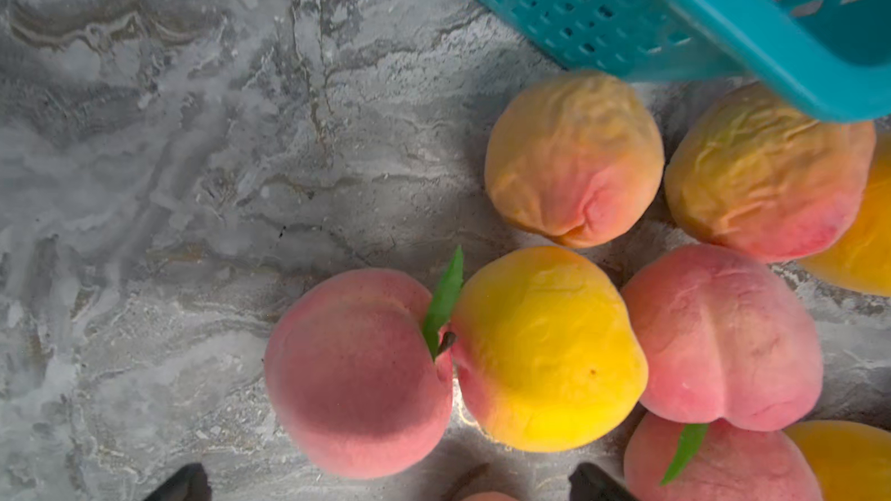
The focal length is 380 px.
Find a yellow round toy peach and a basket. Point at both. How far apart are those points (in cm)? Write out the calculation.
Yellow round toy peach: pixel (574, 151), depth ≈ 13.7 cm
Basket: pixel (829, 22), depth ≈ 12.0 cm
Difference across the image ≈ 8.1 cm
Depth difference = 13.7 − 12.0 = 1.7 cm
Distance = √(difference across the image² + depth difference²) = √(8.1² + 1.7²) = 8.3 cm
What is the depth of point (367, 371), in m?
0.129
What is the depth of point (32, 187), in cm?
17.0
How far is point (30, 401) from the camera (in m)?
0.180
